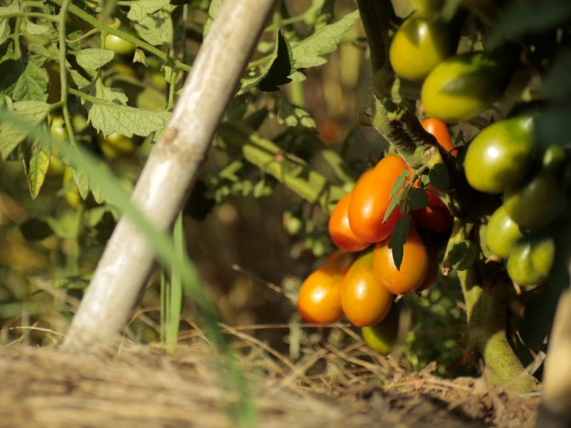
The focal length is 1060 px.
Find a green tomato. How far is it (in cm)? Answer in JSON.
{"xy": [463, 86], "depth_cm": 54.2}
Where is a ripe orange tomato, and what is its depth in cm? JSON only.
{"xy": [375, 200], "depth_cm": 69.0}
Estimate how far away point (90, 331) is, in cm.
57.5
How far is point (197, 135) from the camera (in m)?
0.572
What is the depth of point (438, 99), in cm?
55.0
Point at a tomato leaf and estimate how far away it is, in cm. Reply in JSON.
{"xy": [399, 240], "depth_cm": 65.4}
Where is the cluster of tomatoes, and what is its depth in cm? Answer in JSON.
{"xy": [371, 247], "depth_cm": 74.1}
